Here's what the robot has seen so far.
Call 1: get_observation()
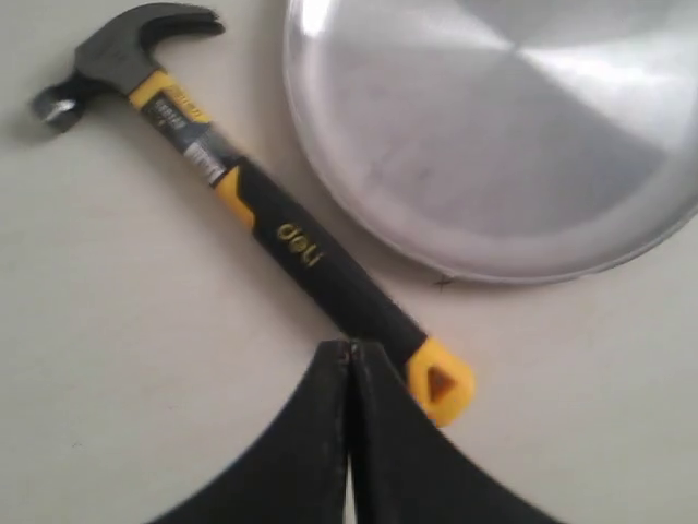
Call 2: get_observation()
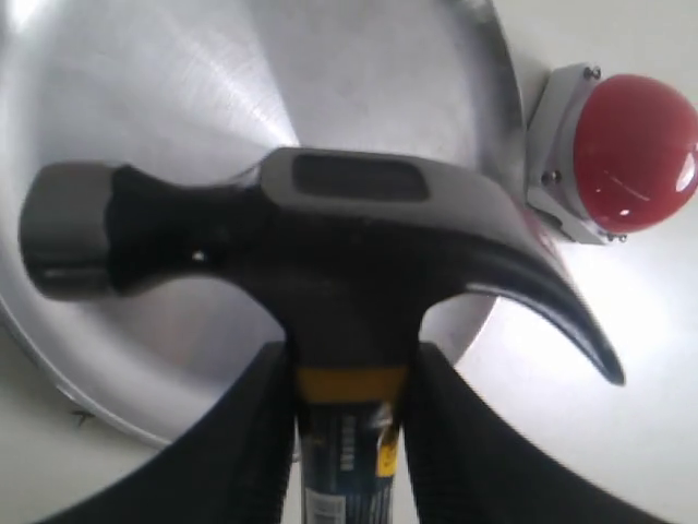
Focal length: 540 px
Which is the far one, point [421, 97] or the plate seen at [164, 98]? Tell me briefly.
That would be point [421, 97].
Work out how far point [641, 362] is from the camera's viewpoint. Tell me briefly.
It's 38.4 cm away.
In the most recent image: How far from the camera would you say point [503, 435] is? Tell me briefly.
Depth: 8.0 cm.
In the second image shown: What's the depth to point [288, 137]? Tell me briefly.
It's 23.1 cm away.
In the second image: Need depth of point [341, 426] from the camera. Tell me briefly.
The camera is 10.1 cm from point [341, 426].
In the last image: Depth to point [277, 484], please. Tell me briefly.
Point [277, 484] sits about 9.7 cm away.
